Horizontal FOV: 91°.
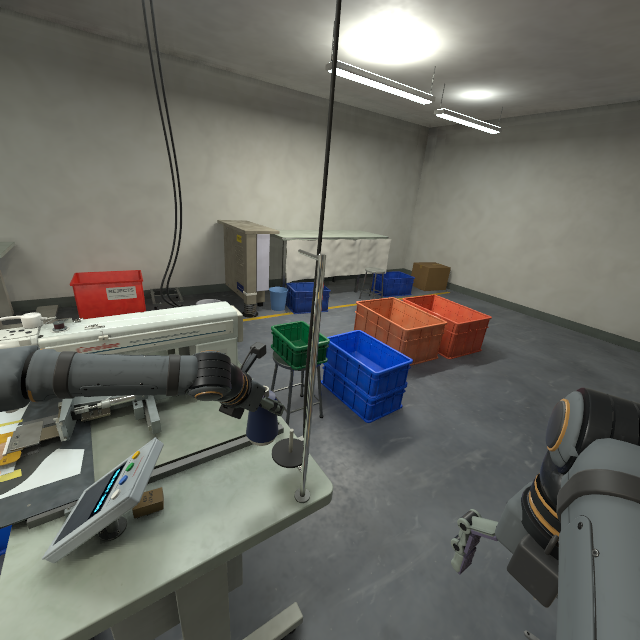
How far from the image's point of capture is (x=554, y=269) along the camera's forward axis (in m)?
4.382

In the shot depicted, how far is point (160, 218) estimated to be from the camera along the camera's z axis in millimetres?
3854

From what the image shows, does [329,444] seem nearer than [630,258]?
Yes

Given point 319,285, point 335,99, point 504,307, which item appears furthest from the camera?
point 504,307

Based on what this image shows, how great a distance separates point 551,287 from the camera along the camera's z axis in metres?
4.444

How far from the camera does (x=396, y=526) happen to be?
60.30 inches

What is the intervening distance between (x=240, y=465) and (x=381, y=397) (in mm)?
1477

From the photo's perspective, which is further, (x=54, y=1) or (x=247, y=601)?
(x=54, y=1)

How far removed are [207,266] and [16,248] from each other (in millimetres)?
1938

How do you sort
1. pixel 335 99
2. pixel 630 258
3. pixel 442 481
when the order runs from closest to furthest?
1. pixel 442 481
2. pixel 630 258
3. pixel 335 99

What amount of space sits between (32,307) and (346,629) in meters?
4.227

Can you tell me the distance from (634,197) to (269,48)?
4.336 meters

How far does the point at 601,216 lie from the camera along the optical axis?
388.8 centimetres

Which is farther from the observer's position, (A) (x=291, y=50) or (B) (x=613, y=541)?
(A) (x=291, y=50)

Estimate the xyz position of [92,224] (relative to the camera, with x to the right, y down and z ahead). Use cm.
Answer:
(-255.4, -107.2, 351.3)

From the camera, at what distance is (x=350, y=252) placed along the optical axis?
4640mm

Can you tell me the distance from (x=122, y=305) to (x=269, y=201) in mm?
2398

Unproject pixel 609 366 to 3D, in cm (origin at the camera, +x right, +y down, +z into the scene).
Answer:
(310.4, 49.9, 335.5)

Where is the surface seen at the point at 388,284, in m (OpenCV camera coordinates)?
(1.086, -0.563, 4.963)

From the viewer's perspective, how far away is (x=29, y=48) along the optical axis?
281.7 centimetres

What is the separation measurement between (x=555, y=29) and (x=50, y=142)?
4470 mm

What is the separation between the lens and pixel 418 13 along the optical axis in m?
2.220

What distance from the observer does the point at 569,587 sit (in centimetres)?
16.7
